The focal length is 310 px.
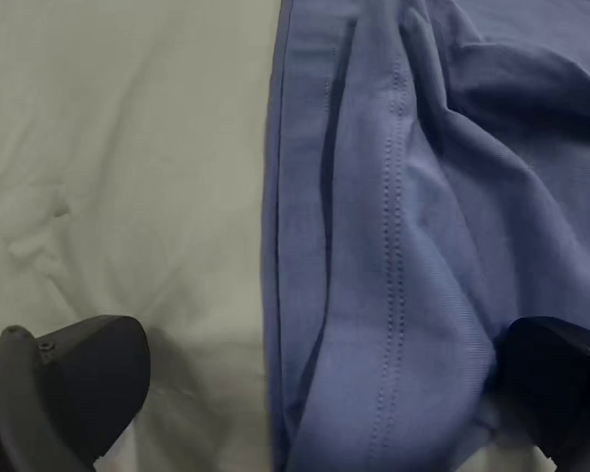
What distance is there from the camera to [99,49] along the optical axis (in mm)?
133

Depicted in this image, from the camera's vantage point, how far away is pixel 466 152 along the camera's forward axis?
71mm

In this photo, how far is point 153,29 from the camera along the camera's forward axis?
133 millimetres

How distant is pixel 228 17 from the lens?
131 mm

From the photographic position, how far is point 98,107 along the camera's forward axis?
120 millimetres

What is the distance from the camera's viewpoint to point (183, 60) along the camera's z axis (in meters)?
0.123

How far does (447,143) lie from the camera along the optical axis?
0.073 m

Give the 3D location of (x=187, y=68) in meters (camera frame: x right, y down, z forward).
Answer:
(-0.051, -0.073, 0.121)

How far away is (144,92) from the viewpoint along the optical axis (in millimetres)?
119

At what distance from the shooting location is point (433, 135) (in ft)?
0.244
